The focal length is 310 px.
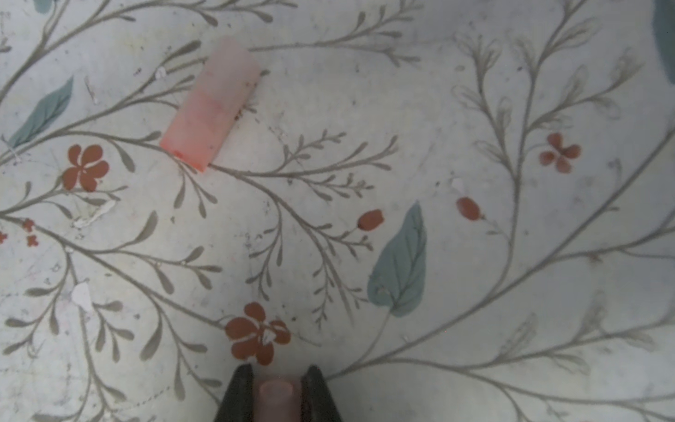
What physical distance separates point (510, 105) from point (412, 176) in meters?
0.038

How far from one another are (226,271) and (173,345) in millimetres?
28

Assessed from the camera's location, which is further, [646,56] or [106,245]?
[646,56]

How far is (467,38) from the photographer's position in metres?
0.110

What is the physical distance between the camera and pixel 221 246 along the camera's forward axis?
9.4 cm

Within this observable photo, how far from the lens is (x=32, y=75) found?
0.086 metres

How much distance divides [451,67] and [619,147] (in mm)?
57

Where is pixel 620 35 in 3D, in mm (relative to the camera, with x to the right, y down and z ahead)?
(88, -52, 117)

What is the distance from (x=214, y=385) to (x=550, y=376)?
0.338 ft

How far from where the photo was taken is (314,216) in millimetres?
99

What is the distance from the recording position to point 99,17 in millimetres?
90

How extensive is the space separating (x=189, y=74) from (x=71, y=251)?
0.067 meters

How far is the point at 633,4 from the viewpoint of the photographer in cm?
11.8

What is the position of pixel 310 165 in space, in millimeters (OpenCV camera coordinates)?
(-10, -14, 100)

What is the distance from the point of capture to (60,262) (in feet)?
0.281

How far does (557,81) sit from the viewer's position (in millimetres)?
113

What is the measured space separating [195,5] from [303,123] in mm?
52

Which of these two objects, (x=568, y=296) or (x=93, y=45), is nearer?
(x=93, y=45)

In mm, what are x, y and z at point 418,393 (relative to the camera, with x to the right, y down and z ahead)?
(24, 52, 102)

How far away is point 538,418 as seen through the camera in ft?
0.353
